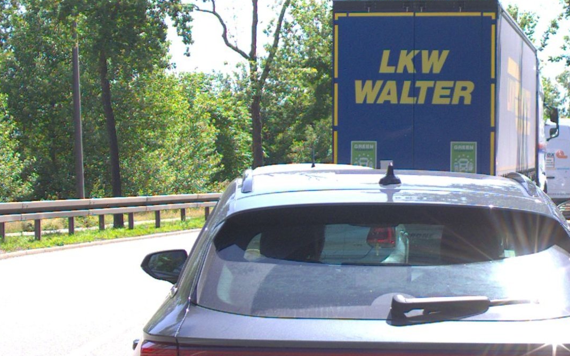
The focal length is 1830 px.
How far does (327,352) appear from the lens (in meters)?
4.94

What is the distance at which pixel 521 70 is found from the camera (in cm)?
2949

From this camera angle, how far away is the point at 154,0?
38.2m

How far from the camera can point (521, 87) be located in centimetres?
2947

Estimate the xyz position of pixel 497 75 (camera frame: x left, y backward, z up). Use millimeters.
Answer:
(-3258, -27895, 1559)

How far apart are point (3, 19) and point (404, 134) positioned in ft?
125

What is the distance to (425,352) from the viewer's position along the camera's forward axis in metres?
4.87

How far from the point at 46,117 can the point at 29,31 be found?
43.2ft

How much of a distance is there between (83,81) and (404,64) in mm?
24495

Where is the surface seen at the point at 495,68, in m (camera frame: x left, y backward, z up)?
(-3.22, -27.89, 1.66)

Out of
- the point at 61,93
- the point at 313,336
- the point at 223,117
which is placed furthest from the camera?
the point at 223,117

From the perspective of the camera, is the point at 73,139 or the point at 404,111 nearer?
the point at 404,111

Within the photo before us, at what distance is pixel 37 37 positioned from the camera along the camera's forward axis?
5376 centimetres

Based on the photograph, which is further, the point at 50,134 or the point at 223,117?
the point at 223,117

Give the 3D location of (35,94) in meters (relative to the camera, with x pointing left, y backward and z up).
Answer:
(7.25, -53.21, 2.41)

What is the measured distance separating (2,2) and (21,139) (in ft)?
57.8

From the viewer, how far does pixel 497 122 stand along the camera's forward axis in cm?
2791

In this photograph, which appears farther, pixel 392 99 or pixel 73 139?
pixel 73 139

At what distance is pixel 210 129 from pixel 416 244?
182 ft

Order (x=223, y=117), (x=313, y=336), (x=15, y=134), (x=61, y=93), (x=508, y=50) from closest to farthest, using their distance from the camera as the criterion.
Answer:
(x=313, y=336) < (x=508, y=50) < (x=15, y=134) < (x=61, y=93) < (x=223, y=117)

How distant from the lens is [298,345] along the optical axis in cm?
495

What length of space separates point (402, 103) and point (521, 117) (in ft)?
8.42

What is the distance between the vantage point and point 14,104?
48321 mm
